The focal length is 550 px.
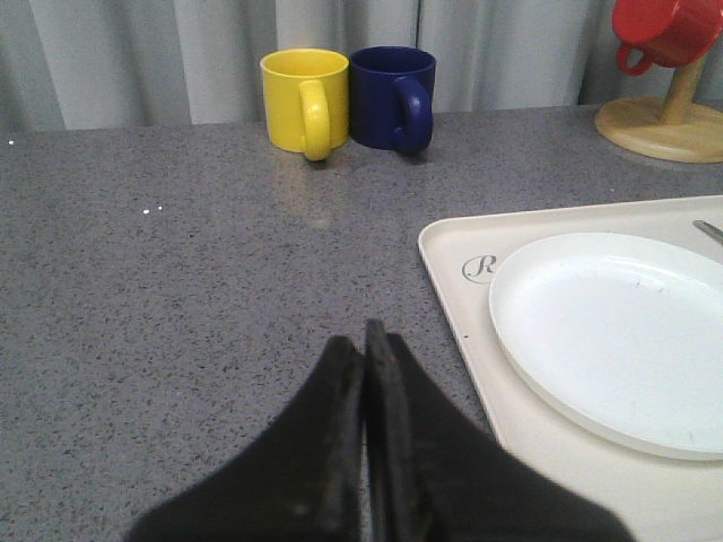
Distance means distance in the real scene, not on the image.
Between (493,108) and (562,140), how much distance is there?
0.374 ft

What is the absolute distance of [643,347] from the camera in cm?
34.6

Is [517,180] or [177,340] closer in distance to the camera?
[177,340]

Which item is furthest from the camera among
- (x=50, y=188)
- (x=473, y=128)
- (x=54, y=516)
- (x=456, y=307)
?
(x=473, y=128)

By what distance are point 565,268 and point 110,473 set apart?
1.042ft

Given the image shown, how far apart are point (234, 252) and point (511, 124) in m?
0.362

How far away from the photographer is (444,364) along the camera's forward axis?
1.107 feet

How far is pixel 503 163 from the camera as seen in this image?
0.552m

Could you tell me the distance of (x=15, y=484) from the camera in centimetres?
27.4

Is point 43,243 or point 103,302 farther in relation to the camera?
point 43,243

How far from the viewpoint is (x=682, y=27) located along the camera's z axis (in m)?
0.480

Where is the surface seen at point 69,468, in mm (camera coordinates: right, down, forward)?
(-148, 112, 281)

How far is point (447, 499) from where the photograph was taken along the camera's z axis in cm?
6.1

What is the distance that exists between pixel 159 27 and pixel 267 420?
469mm

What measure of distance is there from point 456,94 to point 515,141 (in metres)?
0.108

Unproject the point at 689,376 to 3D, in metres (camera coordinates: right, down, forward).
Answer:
(0.191, 0.077, 0.327)

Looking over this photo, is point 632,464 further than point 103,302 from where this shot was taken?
No

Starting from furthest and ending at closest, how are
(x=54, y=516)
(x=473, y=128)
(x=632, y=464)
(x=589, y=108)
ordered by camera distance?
1. (x=589, y=108)
2. (x=473, y=128)
3. (x=632, y=464)
4. (x=54, y=516)

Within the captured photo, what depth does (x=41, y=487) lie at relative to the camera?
27.3cm

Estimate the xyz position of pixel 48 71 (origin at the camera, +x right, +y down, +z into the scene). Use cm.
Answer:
(-34.0, -18.8, 60.4)

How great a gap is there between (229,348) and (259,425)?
6.3cm

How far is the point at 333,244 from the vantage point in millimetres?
440

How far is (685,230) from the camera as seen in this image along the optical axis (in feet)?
1.476
